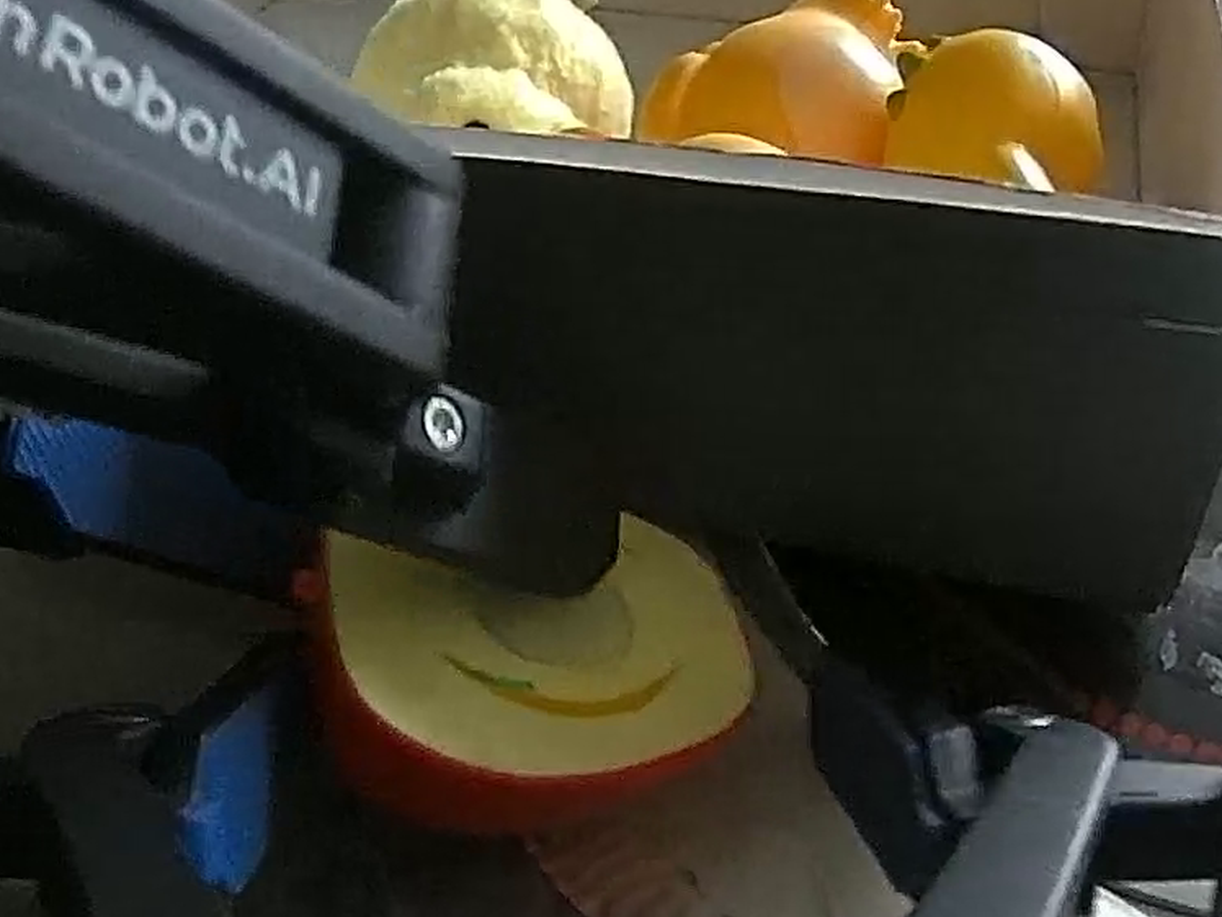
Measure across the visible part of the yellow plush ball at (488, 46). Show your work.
Physical size ≈ 4.5 cm
Opposite edges: (367, 37), (620, 56)
Size in the image = √((620 − 367)² + (56 − 37)²) = 254 px
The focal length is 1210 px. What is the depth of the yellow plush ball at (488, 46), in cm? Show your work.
Depth = focal length × physical size ÷ size in the image = 1210 × 4.5 ÷ 254 = 21.4 cm
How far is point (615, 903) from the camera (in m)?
0.141
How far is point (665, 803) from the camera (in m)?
0.152
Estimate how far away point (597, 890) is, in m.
0.143
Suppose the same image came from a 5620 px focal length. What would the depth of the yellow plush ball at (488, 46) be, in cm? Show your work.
Depth = focal length × physical size ÷ size in the image = 5620 × 4.5 ÷ 254 = 99.6 cm
